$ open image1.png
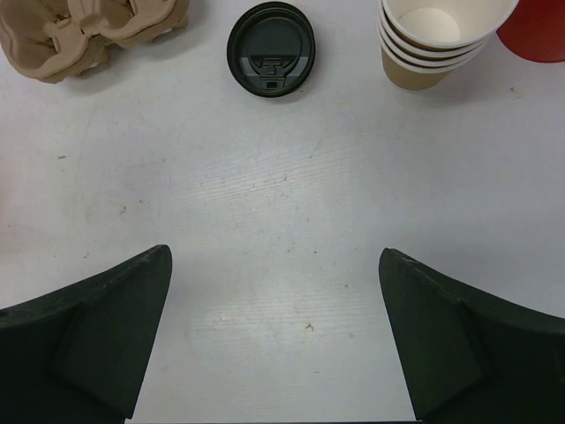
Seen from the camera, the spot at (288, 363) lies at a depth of 15.2in.
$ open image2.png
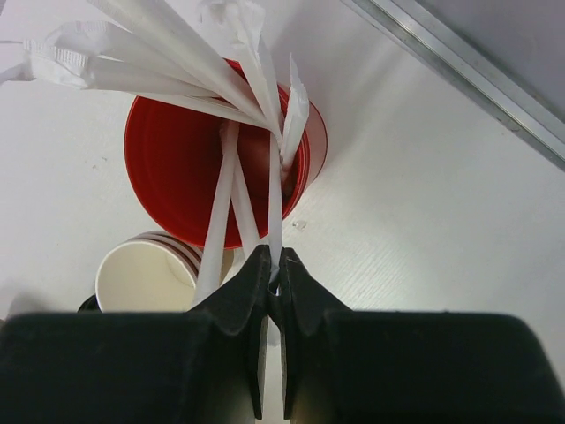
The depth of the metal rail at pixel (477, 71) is 11.4in.
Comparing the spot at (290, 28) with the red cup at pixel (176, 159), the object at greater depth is the spot at (290, 28).
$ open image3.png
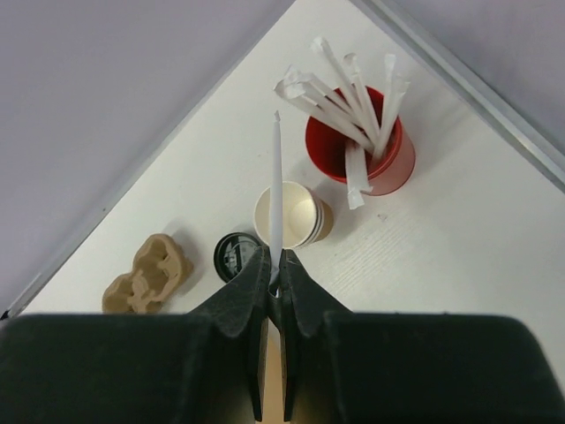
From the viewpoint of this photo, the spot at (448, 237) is 18.2in away.
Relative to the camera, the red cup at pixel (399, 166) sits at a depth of 16.6in.
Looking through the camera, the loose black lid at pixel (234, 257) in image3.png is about 23.3in away.
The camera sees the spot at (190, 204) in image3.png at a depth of 26.1in.
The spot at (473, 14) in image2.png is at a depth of 11.1in.
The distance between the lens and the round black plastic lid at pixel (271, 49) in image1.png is 14.4in.
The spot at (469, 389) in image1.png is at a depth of 3.1in.
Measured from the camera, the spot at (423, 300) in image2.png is 13.3in away.
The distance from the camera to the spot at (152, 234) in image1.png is 16.5in.
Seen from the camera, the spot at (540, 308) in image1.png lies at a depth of 13.1in.
